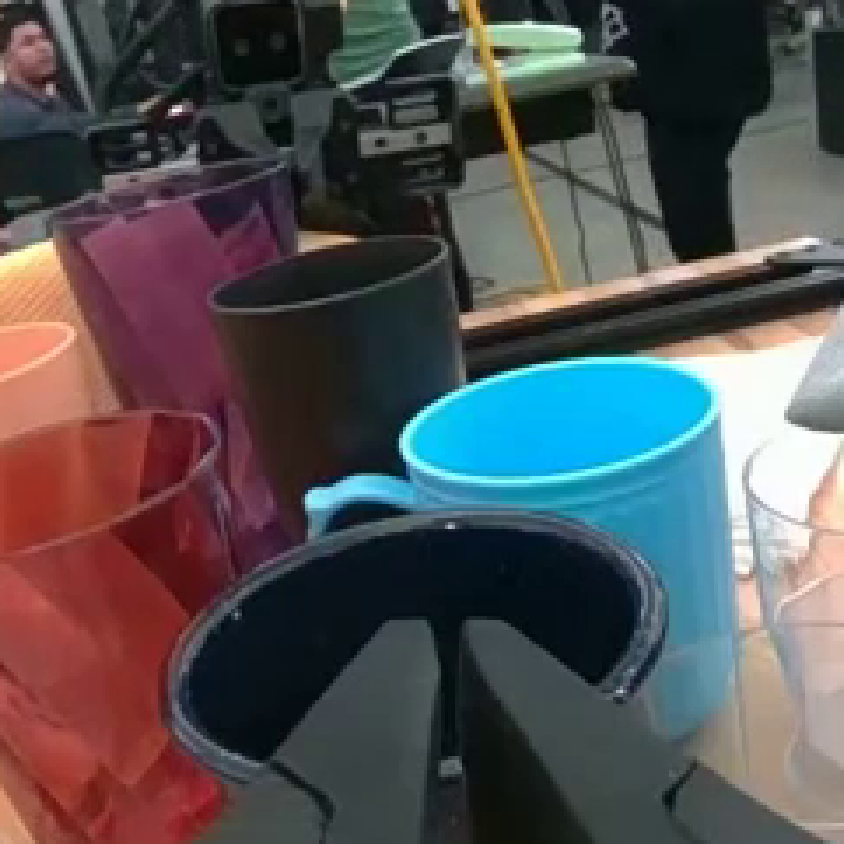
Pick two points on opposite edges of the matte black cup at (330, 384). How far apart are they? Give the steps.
Physical span ≈ 7.2 cm
Edges: (244, 413), (460, 341)
Span in pixels = sqrt((460 - 244)^2 + (413 - 341)^2) = 228 px
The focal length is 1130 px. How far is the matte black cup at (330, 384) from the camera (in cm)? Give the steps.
Distance from the camera = focal length * physical span / span in pixels = 1130 * 7.2 / 228 = 35.7 cm
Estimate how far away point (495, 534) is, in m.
0.259
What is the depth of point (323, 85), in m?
0.565
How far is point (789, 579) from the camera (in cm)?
28.7
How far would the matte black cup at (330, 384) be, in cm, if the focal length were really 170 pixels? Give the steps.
Distance from the camera = focal length * physical span / span in pixels = 170 * 7.2 / 228 = 5.4 cm
